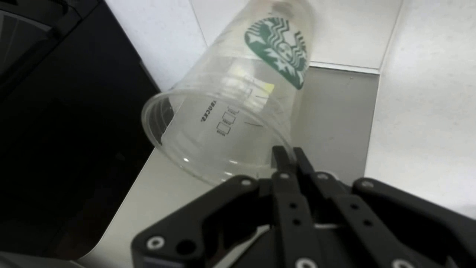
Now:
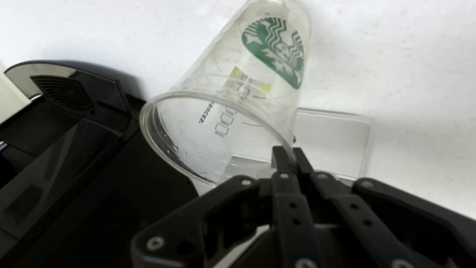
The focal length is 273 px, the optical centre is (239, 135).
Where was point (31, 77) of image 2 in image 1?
out of view
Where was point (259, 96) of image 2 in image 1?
moved
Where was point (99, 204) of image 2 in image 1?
[36, 121]
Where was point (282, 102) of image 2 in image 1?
moved
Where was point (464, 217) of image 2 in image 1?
on the gripper
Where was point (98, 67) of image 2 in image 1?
out of view
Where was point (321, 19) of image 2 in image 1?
out of view
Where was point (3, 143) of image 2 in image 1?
out of view
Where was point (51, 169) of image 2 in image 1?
out of view
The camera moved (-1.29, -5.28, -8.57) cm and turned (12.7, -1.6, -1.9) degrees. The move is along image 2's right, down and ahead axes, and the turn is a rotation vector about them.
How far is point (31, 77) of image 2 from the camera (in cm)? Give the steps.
Same point in image 1: out of view, so can't triangulate
Depth by eye: about 45.5 cm
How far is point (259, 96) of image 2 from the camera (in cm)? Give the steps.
Same point in image 1: it moved, so can't triangulate
Depth by eye: about 15.4 cm
